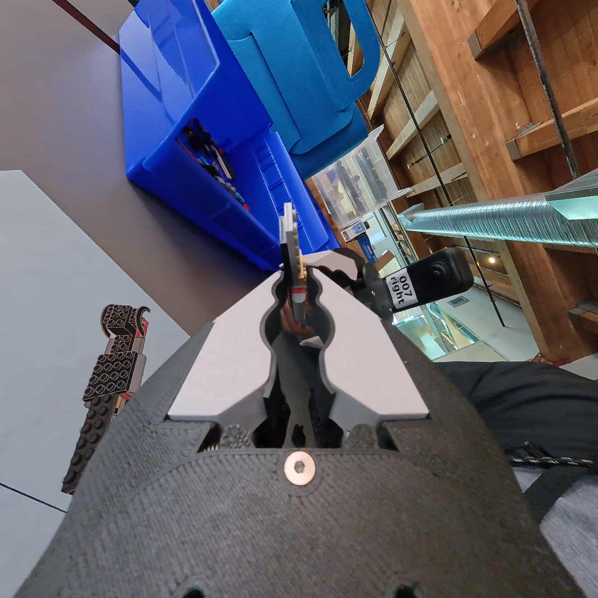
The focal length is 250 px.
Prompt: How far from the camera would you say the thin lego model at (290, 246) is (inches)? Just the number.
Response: 4

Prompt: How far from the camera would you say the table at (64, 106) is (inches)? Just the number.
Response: 6

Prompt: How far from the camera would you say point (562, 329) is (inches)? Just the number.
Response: 134

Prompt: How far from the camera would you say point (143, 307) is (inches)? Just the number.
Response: 6

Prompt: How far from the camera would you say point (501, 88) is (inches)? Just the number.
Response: 115

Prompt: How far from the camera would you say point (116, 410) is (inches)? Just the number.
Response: 4

